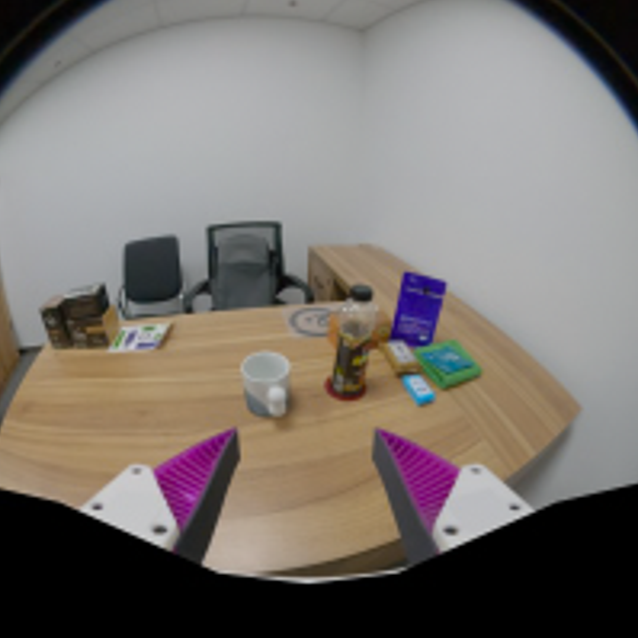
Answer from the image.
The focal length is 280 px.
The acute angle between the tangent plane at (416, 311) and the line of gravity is 10°.
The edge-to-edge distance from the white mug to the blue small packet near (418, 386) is 25.2 cm.
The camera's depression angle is 29°.
